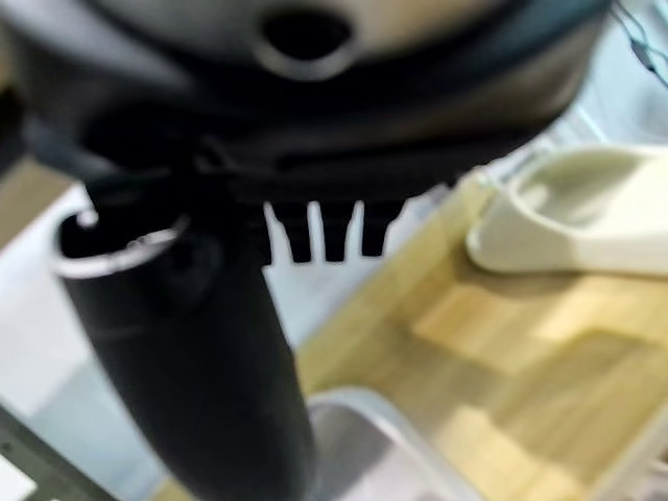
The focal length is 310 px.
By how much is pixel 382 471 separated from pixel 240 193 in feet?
0.674

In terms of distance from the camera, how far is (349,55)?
44mm

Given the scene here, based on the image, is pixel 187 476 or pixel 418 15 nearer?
pixel 418 15

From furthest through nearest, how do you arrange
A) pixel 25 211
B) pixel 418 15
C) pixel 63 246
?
pixel 25 211 → pixel 63 246 → pixel 418 15

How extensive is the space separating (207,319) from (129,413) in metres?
0.038

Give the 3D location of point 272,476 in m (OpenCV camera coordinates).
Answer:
(-0.019, 0.067, 0.098)

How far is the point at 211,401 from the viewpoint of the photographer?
0.076 m

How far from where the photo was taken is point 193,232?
0.200 ft

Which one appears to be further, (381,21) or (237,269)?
(237,269)

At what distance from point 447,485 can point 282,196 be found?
0.609ft

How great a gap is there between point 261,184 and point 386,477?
20.6cm

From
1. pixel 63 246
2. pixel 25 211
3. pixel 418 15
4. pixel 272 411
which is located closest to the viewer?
pixel 418 15

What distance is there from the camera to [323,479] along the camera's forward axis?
0.228 meters

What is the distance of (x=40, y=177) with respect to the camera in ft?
0.550

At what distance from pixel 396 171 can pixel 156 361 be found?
0.209 feet

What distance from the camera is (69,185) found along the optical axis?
20.7cm

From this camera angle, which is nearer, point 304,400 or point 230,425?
point 230,425

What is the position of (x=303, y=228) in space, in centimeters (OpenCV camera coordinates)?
(-1.2, -1.2, 11.8)

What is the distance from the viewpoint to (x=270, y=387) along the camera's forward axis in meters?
0.086

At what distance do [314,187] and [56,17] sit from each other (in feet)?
0.138

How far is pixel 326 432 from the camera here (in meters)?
0.238

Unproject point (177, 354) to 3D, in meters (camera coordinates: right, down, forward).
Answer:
(-0.034, 0.020, 0.068)

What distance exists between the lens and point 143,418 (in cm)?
7.8
